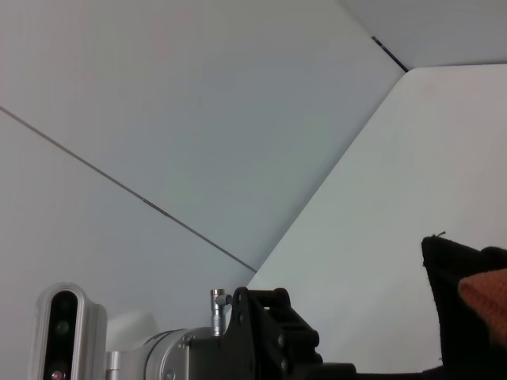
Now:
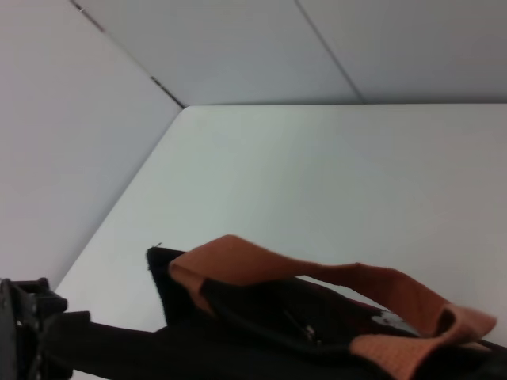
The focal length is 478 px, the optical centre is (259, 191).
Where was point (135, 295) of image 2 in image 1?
[345, 283]
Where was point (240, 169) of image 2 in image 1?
[485, 146]
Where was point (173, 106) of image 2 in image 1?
[395, 69]
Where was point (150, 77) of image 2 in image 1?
[372, 37]
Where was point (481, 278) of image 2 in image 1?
out of view
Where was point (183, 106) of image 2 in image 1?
[406, 69]
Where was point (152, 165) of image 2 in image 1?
[366, 137]
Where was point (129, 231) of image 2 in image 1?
[339, 210]
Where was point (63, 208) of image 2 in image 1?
[273, 180]
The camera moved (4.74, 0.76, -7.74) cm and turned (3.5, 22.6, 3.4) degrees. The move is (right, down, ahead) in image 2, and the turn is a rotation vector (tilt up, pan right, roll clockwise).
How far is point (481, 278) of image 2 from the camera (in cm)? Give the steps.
In image 1: out of view, so can't triangulate
Estimated depth ≈ 36.8 cm
